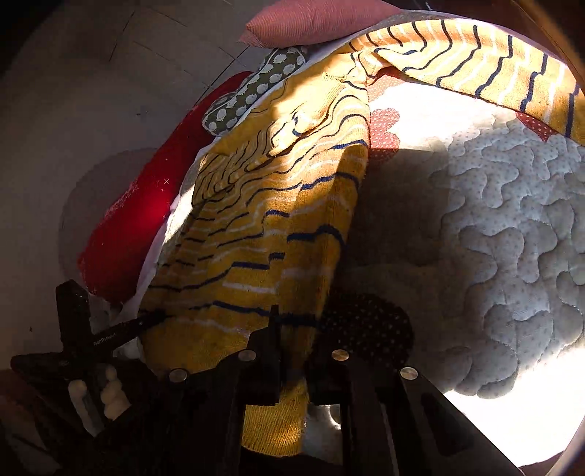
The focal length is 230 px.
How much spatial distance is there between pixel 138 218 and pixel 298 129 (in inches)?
28.39

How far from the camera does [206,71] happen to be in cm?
154.2

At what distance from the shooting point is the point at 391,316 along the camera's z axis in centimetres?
9.6

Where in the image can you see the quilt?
(494,219)

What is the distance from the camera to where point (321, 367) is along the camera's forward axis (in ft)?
0.24

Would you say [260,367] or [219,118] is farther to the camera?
[219,118]

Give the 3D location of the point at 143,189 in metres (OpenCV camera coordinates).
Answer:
(-0.533, -0.229, 0.682)

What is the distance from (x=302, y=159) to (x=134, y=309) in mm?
669

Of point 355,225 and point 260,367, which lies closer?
point 260,367

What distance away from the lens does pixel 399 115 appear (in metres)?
0.15

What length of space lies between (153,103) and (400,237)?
101.26 inches

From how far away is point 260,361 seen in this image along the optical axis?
0.248 ft

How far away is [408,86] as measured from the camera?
5.95 inches

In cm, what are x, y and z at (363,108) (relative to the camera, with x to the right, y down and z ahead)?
(7.2, -13.8, 17.6)

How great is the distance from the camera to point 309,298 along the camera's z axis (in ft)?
0.34

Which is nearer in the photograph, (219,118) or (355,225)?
(355,225)

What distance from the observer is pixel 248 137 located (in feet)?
1.30

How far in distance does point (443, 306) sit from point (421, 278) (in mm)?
18
